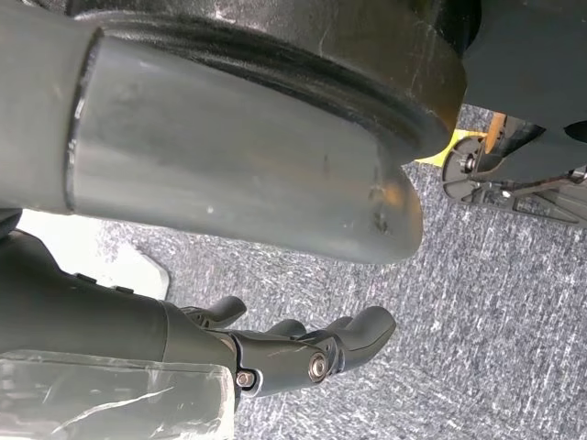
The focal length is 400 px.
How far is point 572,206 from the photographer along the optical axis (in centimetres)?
59.8

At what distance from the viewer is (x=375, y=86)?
0.089 meters

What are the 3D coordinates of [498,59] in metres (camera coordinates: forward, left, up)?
(0.146, -0.075, 0.059)

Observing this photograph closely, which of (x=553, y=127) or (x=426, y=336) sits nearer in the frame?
(x=553, y=127)

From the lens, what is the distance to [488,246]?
2.296 feet

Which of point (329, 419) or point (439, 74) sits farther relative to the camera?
point (329, 419)

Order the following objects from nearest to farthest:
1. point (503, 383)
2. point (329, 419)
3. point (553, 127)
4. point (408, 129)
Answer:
1. point (408, 129)
2. point (553, 127)
3. point (503, 383)
4. point (329, 419)

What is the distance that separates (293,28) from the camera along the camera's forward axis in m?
0.080

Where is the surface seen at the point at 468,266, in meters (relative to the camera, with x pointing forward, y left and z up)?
(0.722, -0.317, -0.085)

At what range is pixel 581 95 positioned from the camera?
0.168 meters

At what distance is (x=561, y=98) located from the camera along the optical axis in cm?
17.6

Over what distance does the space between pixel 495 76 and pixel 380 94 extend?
0.331 ft

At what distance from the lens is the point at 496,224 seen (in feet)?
2.275

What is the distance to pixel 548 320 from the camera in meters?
0.627

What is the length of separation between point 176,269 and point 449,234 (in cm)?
99.6

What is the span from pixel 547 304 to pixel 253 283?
71.5 cm

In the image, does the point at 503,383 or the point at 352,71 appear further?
the point at 503,383

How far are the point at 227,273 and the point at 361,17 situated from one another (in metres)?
1.169

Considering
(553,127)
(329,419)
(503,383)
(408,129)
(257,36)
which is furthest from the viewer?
(329,419)

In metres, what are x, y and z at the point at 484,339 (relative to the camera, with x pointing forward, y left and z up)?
(0.690, -0.334, -0.210)

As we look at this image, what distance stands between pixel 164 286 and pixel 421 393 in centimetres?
93.3

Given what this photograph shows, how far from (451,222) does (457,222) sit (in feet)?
0.034

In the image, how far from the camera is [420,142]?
0.114m
